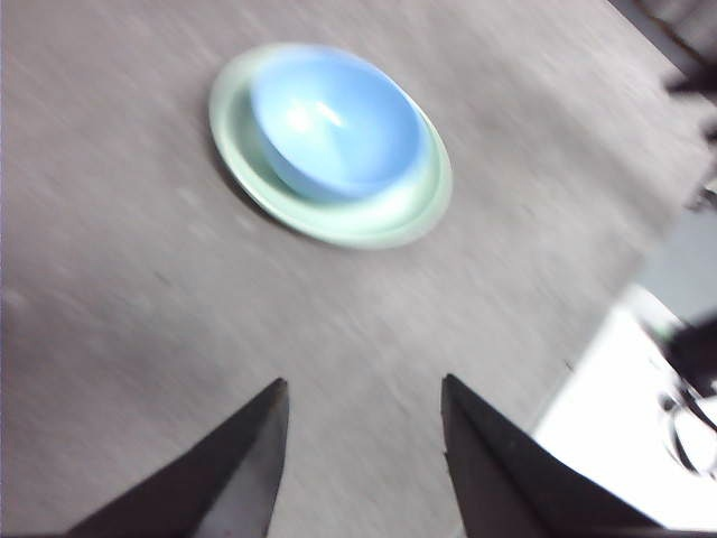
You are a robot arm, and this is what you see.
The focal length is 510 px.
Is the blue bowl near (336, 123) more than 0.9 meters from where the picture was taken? No
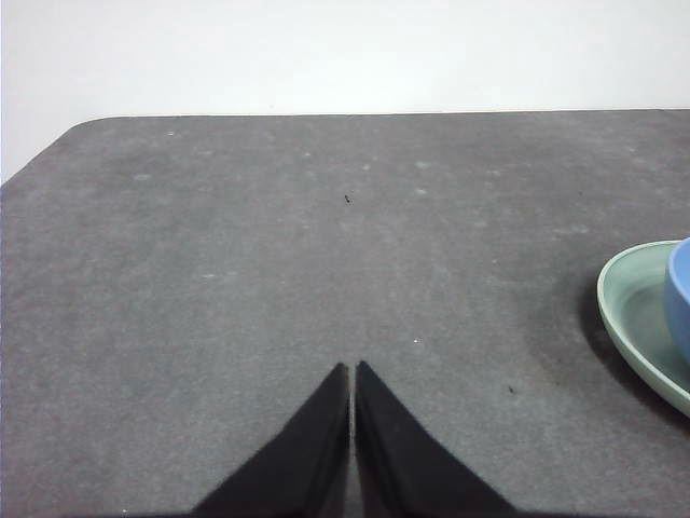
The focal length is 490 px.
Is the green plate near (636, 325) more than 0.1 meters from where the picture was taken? Yes
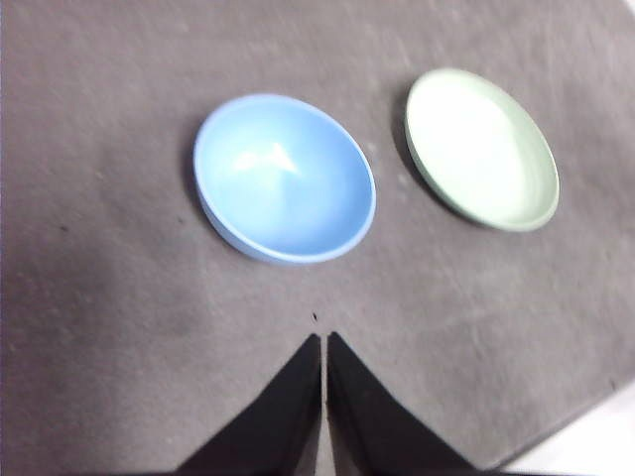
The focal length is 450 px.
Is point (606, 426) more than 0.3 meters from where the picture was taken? Yes
